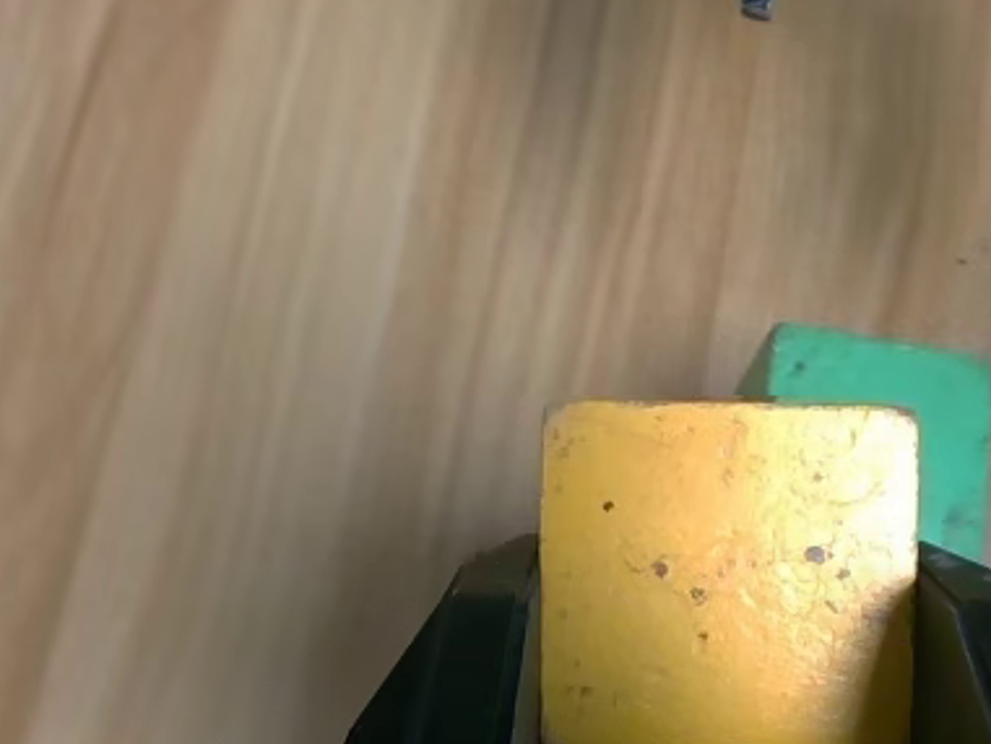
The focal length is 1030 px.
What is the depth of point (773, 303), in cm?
25.9
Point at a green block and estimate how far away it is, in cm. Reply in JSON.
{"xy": [802, 365], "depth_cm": 18.0}
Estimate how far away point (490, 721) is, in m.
0.08
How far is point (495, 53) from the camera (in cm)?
26.6
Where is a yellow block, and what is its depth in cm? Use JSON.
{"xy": [729, 544], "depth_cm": 10.8}
